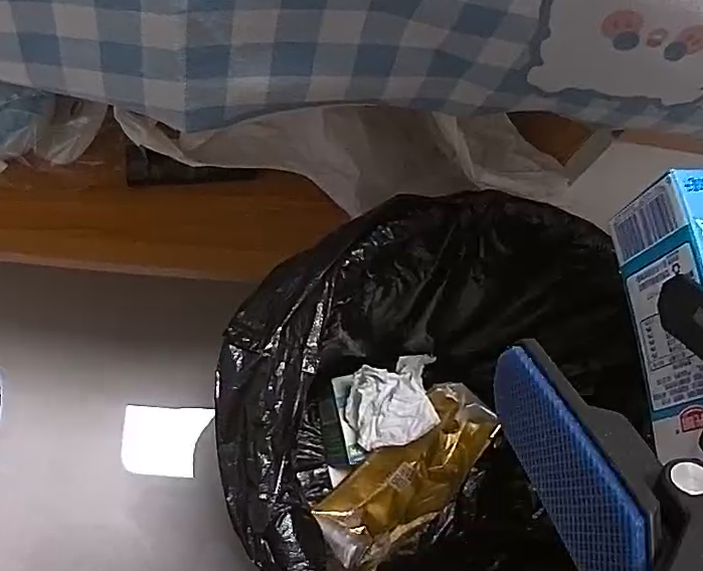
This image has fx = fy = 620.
Operator: How far away from the viewer does the surface at (380, 493) sit?
Robot: 48.2 centimetres
Operator: Tell me how far into the scene the surface at (90, 51) sits, measured from the camera.
Robot: 18.0 centimetres
Operator: Does the surface at (126, 91) or the surface at (278, 193) sit farther from the camera?
Robot: the surface at (278, 193)
Operator: Given 20 centimetres, is the surface at (232, 177) nearer the camera than that?
Robot: no
Operator: Is the surface at (508, 93) further away from the camera than the surface at (518, 123)?
Robot: no
